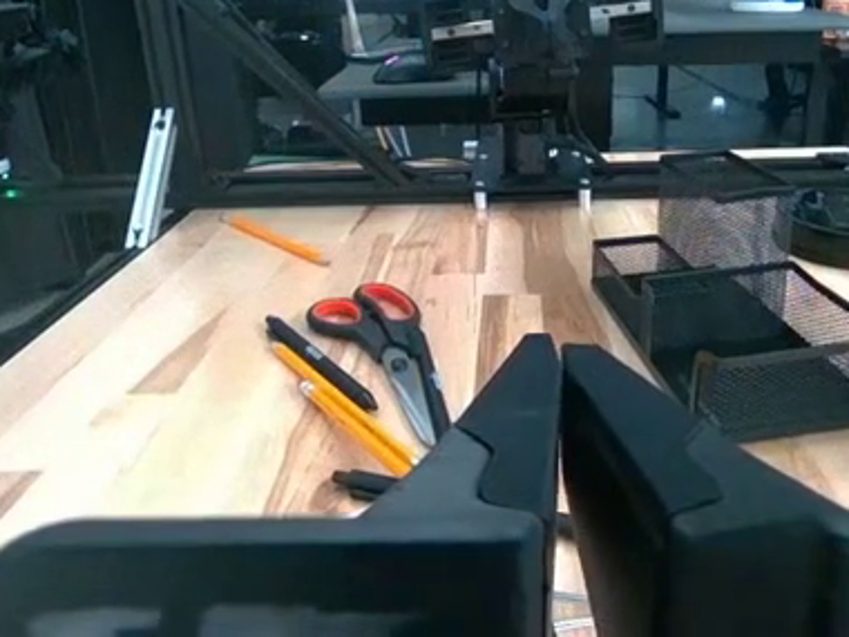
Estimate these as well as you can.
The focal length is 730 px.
Q: The scissors near (394, 336), left of the hand or right of it? Tell me briefly.
A: Left, as far as I can tell.
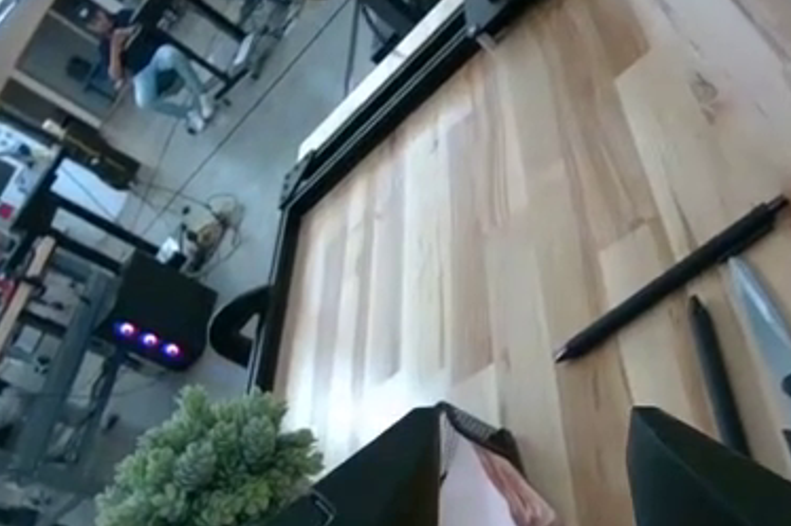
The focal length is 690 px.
Q: The pen near (671, 284), left of the hand or right of it? Tell me briefly.
A: Right, as far as I can tell.
